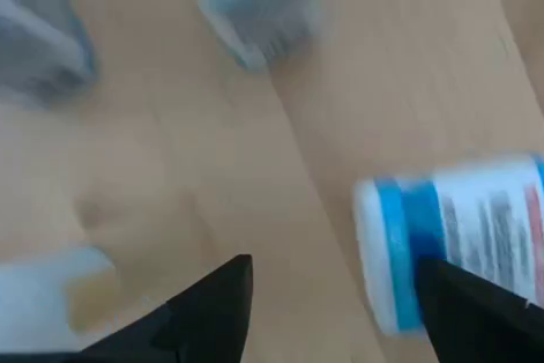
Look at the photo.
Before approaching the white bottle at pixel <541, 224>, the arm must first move 5.5 centimeters to the right and 1.5 centimeters up.
